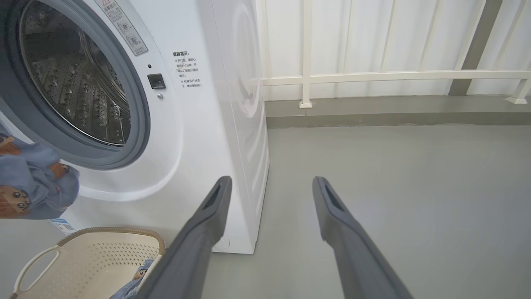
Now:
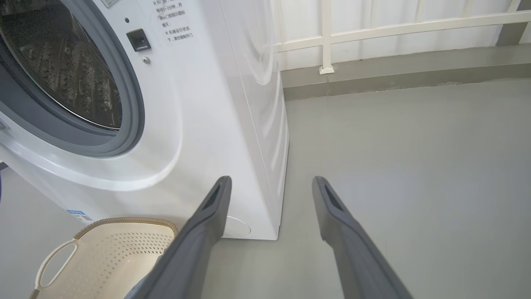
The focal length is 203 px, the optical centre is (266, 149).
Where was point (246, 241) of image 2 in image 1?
[224, 256]
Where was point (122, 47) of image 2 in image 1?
[141, 84]
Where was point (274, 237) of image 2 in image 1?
[251, 251]
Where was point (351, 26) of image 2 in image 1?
[327, 70]
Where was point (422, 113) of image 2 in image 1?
[384, 148]
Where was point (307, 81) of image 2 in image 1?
[288, 113]
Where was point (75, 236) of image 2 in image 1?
[58, 243]
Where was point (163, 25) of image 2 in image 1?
[180, 75]
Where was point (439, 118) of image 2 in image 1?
[398, 153]
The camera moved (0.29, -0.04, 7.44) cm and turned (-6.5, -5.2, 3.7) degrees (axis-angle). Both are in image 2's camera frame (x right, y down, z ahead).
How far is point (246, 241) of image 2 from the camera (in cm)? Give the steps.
In image 1: (224, 256)
Lens distortion: small
Corrected for the turn = (224, 256) rotated by (6.5, 5.2, -3.7) degrees = (250, 229)
Shift in y = 229 − 241 = -12 px
Pixels from centre = 229 − 149 = 80 px
Depth = (focal length × move down − pixels from centre × move ahead) / shift = (203 × (-0.04) − 80 × 7.44) / (-12) = (-8.12 − 595.2) / (-12) = -603.32 / (-12) = 50.3 cm
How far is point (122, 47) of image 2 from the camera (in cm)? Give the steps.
In image 1: (141, 84)
Lens distortion: too large to triangulate
Depth ≈ 23.9 cm
